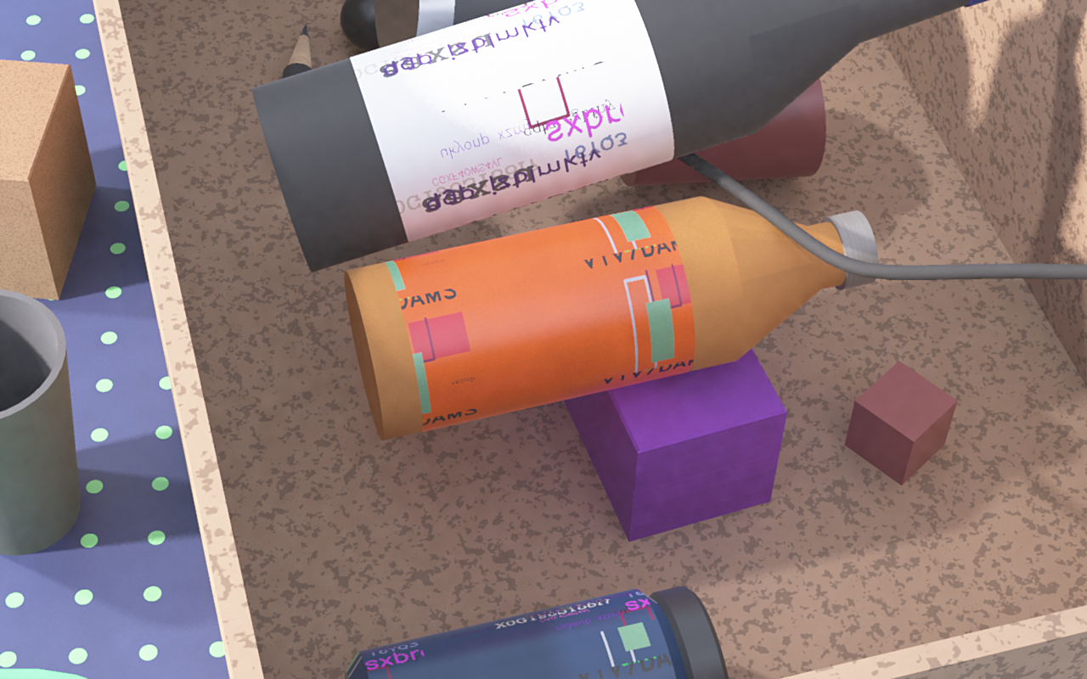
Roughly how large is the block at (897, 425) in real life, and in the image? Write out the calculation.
Actual span ~ 4.3 cm
Opposite edges: (870, 463), (929, 381)
Span in pixels = sqrt((929 - 870)**2 + (463 - 381)**2) = 101 px
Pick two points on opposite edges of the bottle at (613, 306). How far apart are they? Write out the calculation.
Actual span ~ 6.5 cm
Opposite edges: (594, 218), (630, 384)
Span in pixels = sqrt((630 - 594)**2 + (384 - 218)**2) = 170 px
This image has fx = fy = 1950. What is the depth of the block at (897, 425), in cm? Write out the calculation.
Distance from the camera = focal length * actual span / span in pixels = 1950 * 4.3 / 101 = 83.0 cm
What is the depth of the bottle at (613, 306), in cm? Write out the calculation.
Distance from the camera = focal length * actual span / span in pixels = 1950 * 6.5 / 170 = 74.6 cm
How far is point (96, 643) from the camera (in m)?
0.773
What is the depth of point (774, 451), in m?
0.792
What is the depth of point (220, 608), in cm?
52.8
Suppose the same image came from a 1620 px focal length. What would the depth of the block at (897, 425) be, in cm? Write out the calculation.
Distance from the camera = focal length * actual span / span in pixels = 1620 * 4.3 / 101 = 69.0 cm
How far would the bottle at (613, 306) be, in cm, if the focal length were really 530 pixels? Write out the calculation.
Distance from the camera = focal length * actual span / span in pixels = 530 * 6.5 / 170 = 20.3 cm
